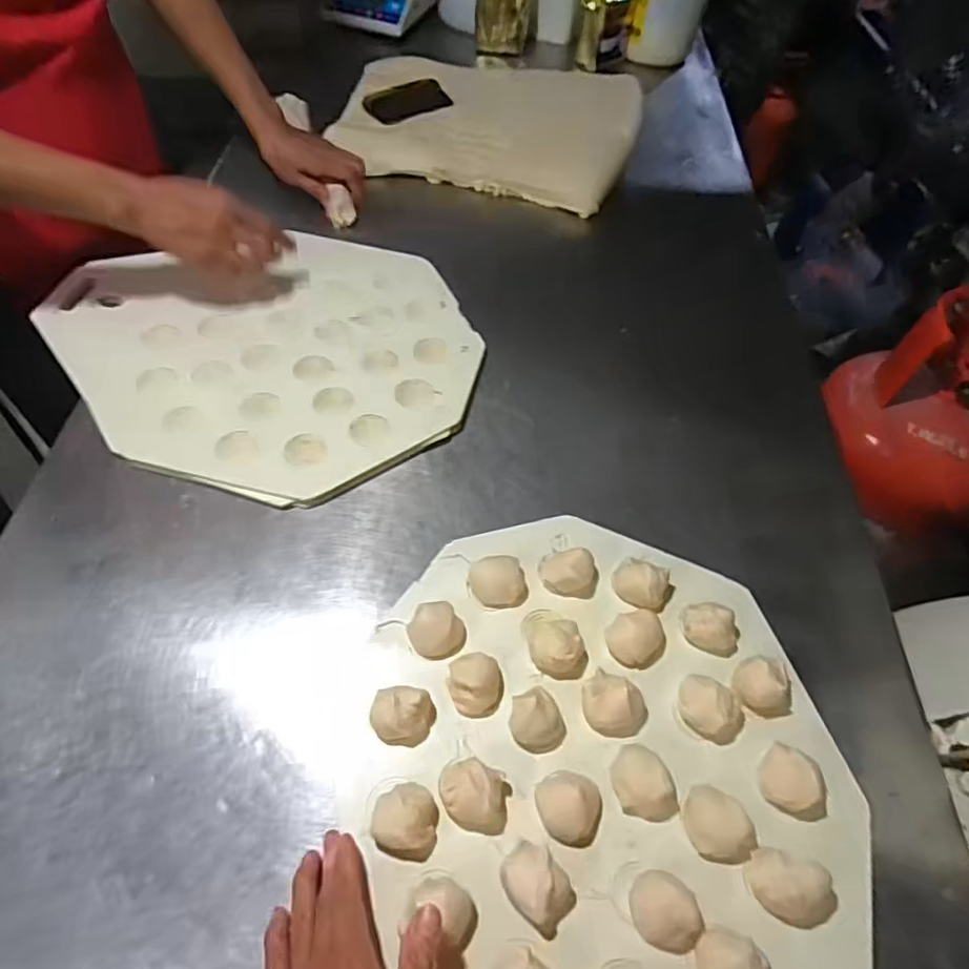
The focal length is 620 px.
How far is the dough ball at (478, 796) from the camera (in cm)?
46.1
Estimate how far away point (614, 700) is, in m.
0.49
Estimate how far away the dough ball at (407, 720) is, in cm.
49.0
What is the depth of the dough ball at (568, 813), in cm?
45.9
